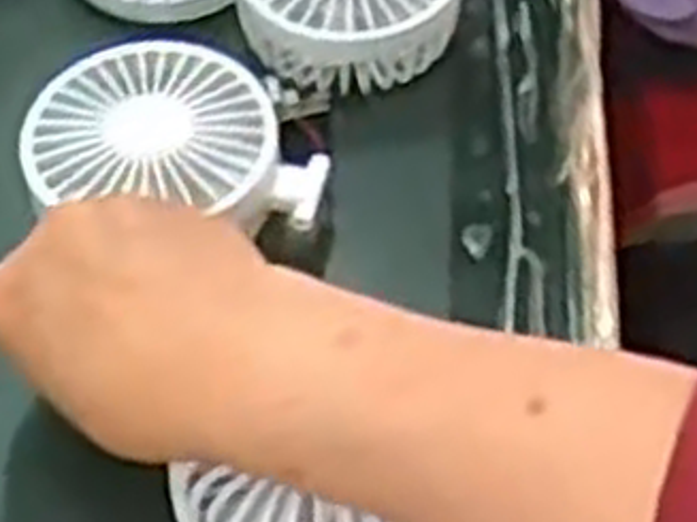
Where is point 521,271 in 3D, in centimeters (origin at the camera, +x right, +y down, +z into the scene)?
(6.3, 0.4, 56.3)

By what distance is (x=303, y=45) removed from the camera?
590mm

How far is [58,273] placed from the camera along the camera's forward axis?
17.85 inches

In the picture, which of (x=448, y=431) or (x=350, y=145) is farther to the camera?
(x=350, y=145)

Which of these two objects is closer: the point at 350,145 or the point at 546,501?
the point at 546,501

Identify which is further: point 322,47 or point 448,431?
point 322,47

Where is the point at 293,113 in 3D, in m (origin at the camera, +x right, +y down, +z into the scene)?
(-0.021, -0.056, 0.594)

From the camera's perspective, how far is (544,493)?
390 mm

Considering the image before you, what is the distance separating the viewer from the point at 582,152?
598 mm

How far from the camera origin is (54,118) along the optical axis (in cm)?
55.9

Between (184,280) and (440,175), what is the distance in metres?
0.18

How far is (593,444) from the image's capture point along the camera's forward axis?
1.276 ft

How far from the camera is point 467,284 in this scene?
563 millimetres

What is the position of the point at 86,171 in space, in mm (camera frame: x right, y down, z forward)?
(-91, -31, 543)

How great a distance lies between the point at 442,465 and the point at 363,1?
9.86 inches

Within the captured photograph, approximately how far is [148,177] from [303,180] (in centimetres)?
5.7

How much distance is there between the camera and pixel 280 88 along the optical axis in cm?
60.6

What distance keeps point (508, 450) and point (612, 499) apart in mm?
28

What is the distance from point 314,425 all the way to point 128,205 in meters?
0.10

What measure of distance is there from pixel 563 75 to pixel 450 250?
0.329 feet

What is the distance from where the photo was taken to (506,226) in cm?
57.5
